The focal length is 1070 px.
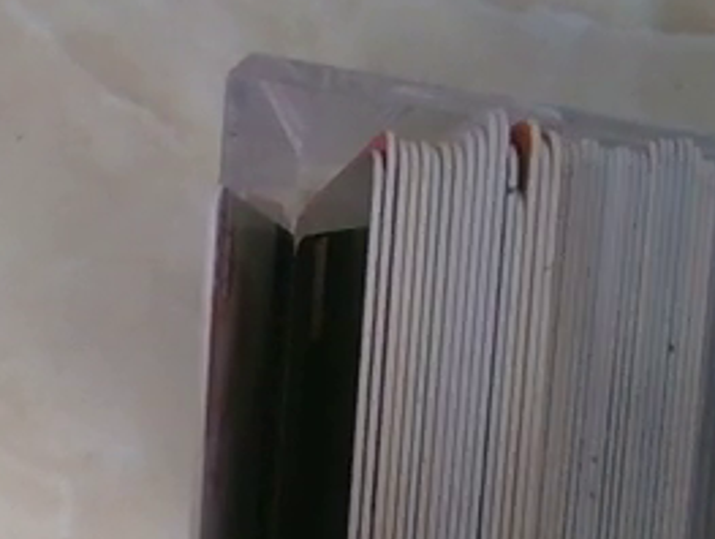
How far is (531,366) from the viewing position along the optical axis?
0.338 ft

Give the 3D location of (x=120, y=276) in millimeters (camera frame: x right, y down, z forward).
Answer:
(-36, 1, 163)

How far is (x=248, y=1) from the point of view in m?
0.171

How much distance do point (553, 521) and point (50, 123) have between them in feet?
0.321

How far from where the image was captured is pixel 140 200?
16.4 cm

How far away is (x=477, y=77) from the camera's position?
18.2 cm

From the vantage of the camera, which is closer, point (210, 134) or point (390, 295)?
point (390, 295)

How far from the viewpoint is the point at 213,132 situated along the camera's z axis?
0.168 m

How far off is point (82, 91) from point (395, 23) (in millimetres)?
51

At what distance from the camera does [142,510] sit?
0.530ft

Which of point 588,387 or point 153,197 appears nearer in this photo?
point 588,387

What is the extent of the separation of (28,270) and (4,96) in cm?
2.6

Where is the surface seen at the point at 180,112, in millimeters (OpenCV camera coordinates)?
(-27, -24, 167)

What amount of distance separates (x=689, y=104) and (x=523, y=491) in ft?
0.358

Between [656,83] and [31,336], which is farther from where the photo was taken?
[656,83]

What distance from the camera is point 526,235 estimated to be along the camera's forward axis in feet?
0.338

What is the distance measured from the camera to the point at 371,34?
0.177m

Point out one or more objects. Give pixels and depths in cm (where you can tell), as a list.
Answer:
- clear box (254, 118)
- credit cards (539, 524): 10.3 cm
